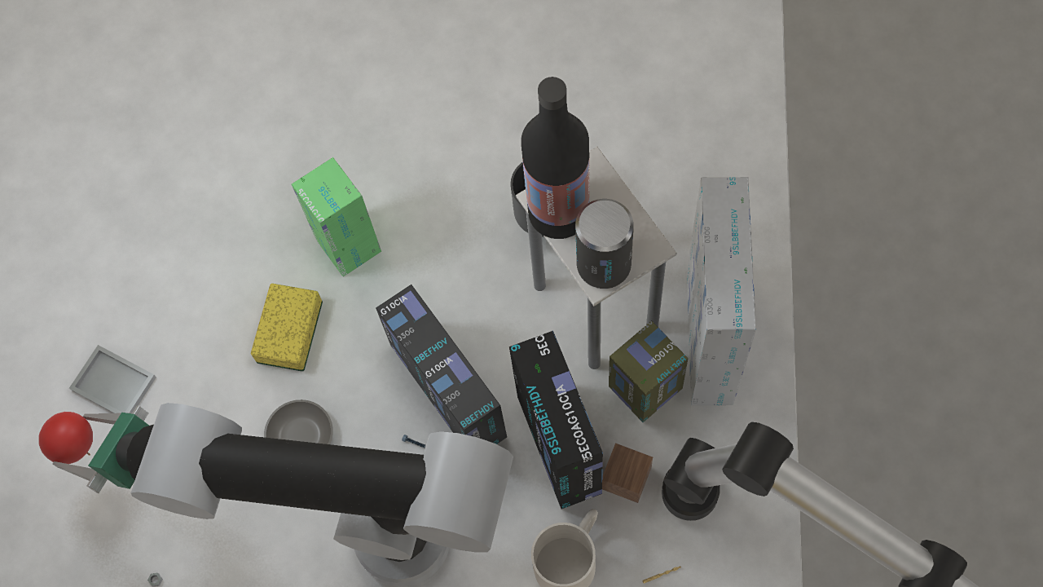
The actual distance between the tray at <112, 381> and the sponge at <287, 327> is close to 0.26 m.
Measured point to point, the box at <557, 419> and the cube at <627, 473> are 0.18 m apart.
The estimated depth of the sponge at <287, 327> from the camera is 2.01 m.
